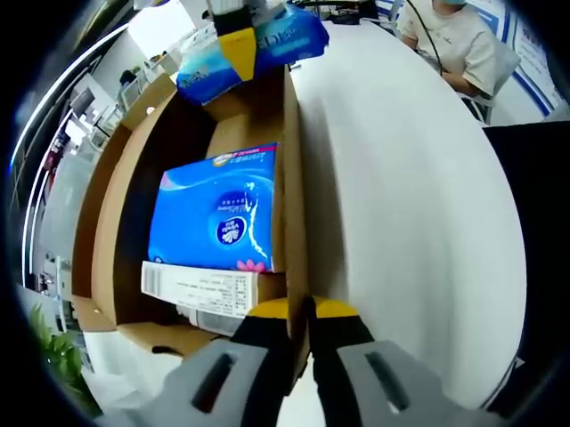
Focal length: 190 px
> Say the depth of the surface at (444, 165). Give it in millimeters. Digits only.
167
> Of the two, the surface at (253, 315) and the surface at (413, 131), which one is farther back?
surface at (413, 131)
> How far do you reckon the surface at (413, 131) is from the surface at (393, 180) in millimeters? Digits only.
89
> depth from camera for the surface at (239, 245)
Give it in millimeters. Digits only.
119
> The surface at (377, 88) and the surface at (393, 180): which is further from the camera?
surface at (377, 88)
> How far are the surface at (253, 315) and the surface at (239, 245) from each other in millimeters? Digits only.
49
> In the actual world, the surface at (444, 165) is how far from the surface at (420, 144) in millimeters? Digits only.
40
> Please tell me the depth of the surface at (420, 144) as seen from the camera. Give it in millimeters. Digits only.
181
